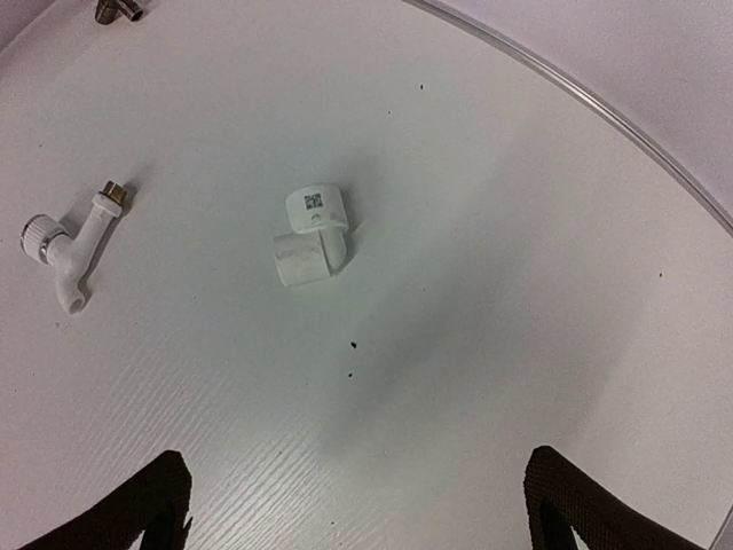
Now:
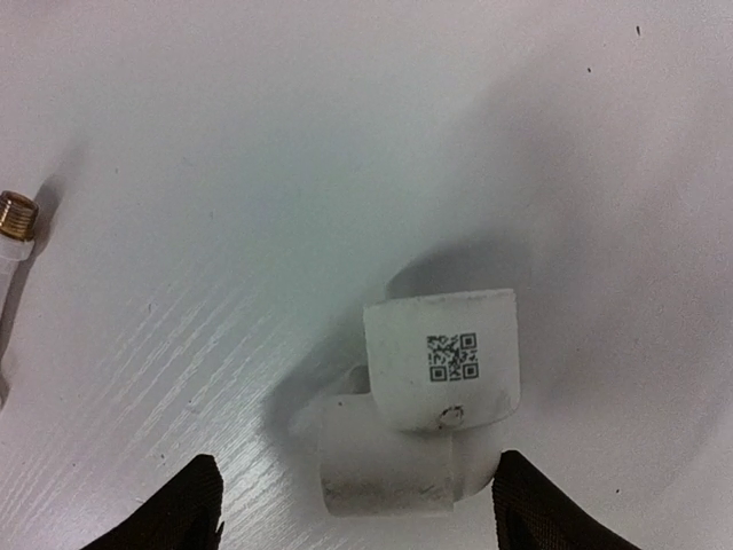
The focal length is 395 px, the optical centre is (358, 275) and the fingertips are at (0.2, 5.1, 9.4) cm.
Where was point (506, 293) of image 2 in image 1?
[332, 184]
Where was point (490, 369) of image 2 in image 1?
[327, 204]
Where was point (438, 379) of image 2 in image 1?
[309, 208]
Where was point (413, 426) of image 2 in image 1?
[303, 225]
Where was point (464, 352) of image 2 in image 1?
[317, 199]
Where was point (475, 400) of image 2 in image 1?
[323, 213]
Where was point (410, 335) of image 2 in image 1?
[299, 197]
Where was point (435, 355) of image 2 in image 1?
[307, 201]
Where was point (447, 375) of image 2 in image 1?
[312, 206]
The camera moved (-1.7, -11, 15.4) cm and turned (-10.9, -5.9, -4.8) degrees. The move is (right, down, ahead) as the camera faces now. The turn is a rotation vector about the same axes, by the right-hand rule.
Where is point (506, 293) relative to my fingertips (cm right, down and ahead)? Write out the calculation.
In image 1: (332, 184)
Lens distortion: small
Corrected for the turn = (332, 184) rotated by (10.9, 5.9, 4.8) degrees = (384, 100)
Parallax in y = 100 − 293 = -193 px
Pixels from centre = 100 − 275 = -175 px
Depth = (focal length × move down − pixels from centre × move ahead) ÷ parallax = (395 × (-11) − (-175) × 15.4) ÷ (-193) = (-4345 − (-2695)) ÷ (-193) = -1650 ÷ (-193) = 8.5 cm
Right of the camera ≈ 3.4 cm
Down from the camera ≈ 0.4 cm
From the fingertips = (right, down, depth) − fingertips = (3.4, 0.4, 8.5) − (0.2, 5.1, 9.4) = (3.2, -4.7, -0.9) cm
Between the fingers? no
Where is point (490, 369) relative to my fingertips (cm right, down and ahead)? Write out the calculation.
In image 1: (327, 204)
Lens distortion: small
Corrected for the turn = (327, 204) rotated by (10.9, 5.9, 4.8) degrees = (377, 122)
Parallax in y = 122 − 369 = -247 px
Pixels from centre = 122 − 275 = -153 px
Depth = (focal length × move down − pixels from centre × move ahead) ÷ parallax = (395 × (-11) − (-153) × 15.4) ÷ (-247) = (-4345 − (-2356.2)) ÷ (-247) = -1988.8 ÷ (-247) = 8.1 cm
Right of the camera ≈ 2.9 cm
Down from the camera ≈ 2.0 cm
From the fingertips = (right, down, depth) − fingertips = (2.9, 2.0, 8.1) − (0.2, 5.1, 9.4) = (2.7, -3.1, -1.3) cm
Between the fingers? no
